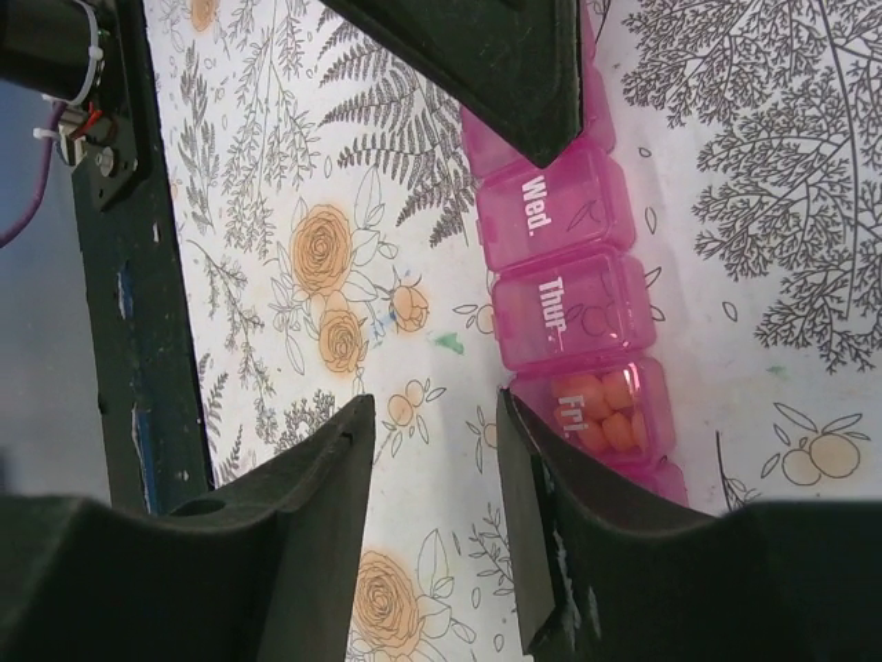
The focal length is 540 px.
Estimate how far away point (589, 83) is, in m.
0.153
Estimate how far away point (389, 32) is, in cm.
11.3
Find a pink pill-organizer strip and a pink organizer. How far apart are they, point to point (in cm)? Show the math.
Pink pill-organizer strip: at (573, 324), depth ≈ 14.1 cm
Pink organizer: at (538, 213), depth ≈ 14.7 cm
Offset across the image ≈ 3.1 cm
Depth offset = 14.7 − 14.1 = 0.6 cm
Total distance = √(offset across the image² + depth offset²) = √(3.1² + 0.6²) = 3.2 cm
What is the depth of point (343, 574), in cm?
10.0
